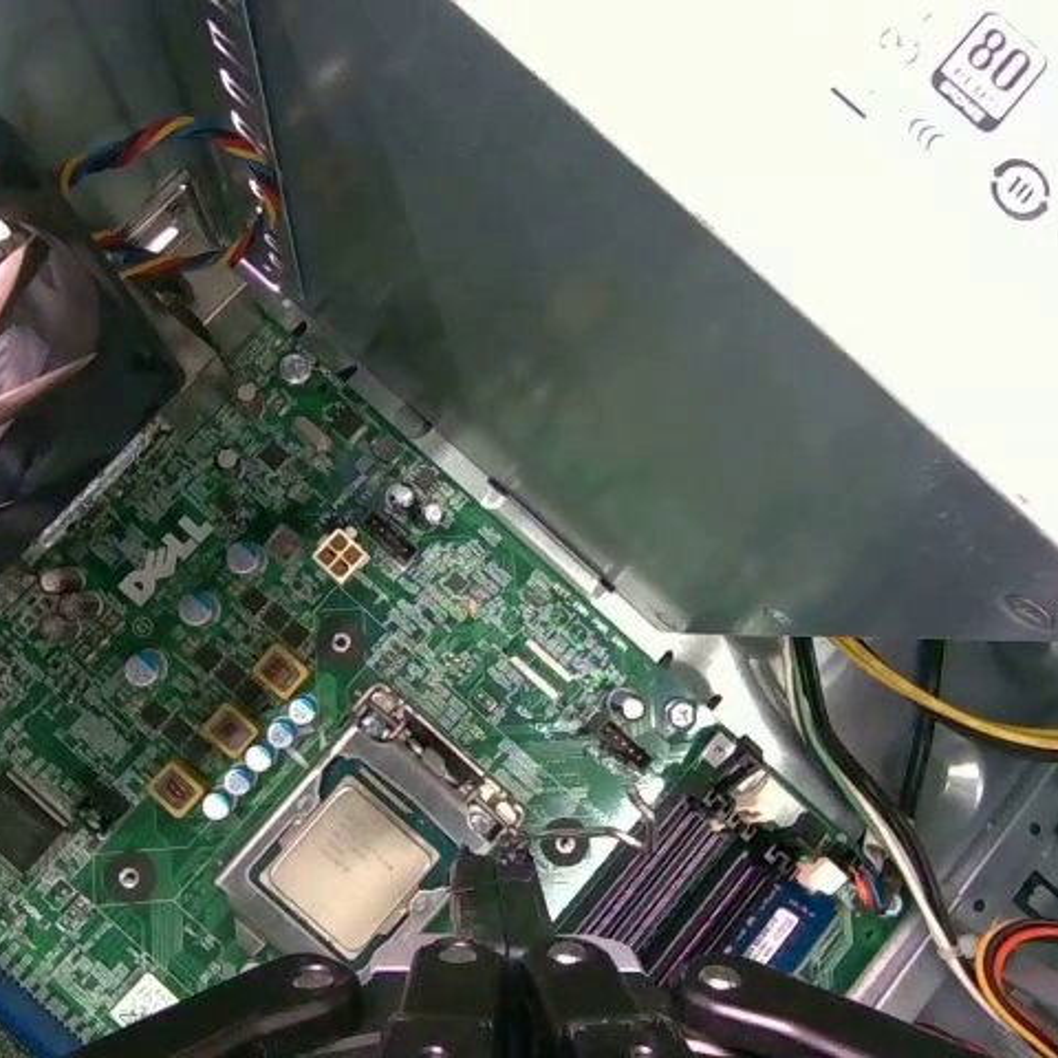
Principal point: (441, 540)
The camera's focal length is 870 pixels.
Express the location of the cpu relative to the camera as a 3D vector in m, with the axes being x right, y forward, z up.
(-0.020, 0.209, -0.078)
